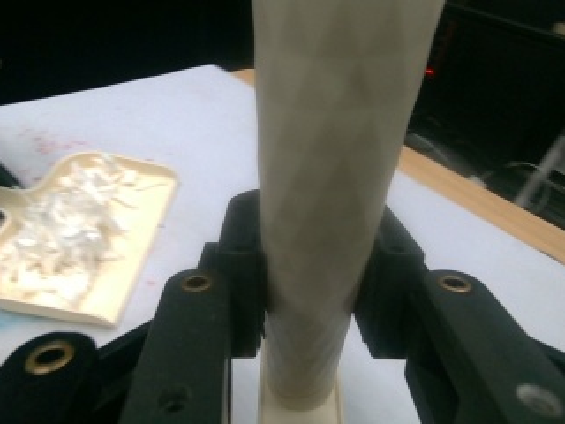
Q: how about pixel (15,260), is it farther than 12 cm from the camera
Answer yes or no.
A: Yes.
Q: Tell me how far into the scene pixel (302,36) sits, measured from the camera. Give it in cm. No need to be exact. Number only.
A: 5
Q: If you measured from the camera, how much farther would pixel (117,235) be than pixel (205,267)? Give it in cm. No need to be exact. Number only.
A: 24
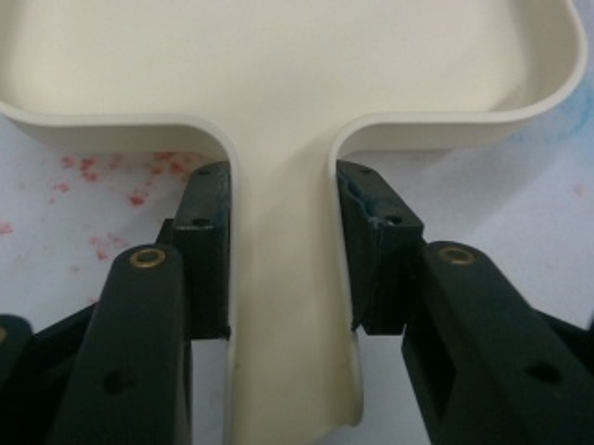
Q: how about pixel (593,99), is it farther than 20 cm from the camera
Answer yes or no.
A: No.
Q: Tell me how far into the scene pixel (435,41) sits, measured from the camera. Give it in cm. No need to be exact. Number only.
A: 13
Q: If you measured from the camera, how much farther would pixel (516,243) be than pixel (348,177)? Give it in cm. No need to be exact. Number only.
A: 5
